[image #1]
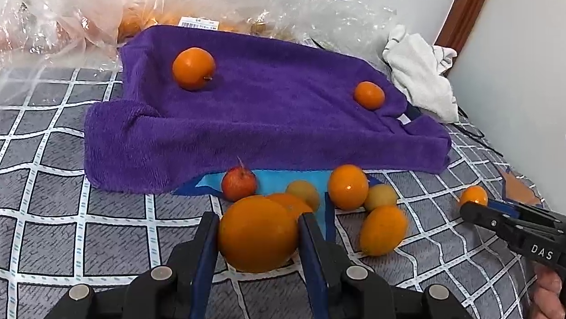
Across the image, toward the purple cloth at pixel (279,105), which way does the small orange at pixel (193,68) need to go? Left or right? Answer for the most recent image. right
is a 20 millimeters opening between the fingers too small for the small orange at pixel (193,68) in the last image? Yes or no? Yes.
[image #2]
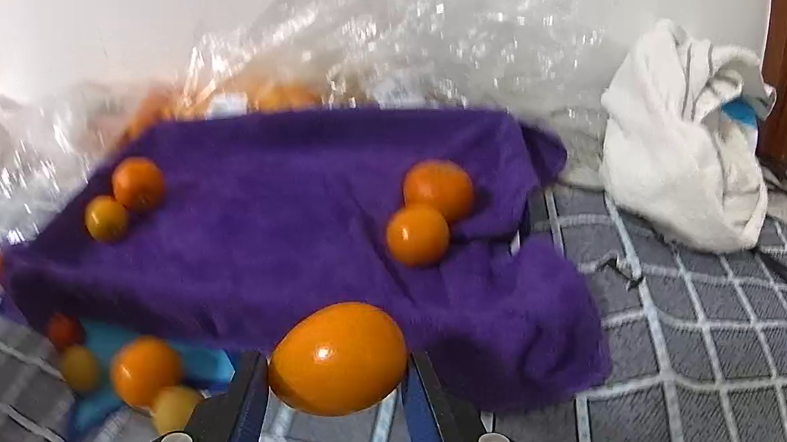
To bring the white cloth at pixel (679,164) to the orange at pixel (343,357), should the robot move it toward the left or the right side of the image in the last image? left
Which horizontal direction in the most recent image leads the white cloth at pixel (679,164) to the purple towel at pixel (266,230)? left
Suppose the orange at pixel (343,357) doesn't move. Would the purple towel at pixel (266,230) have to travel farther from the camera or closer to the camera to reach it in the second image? closer
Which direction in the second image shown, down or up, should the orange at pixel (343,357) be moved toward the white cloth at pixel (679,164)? up
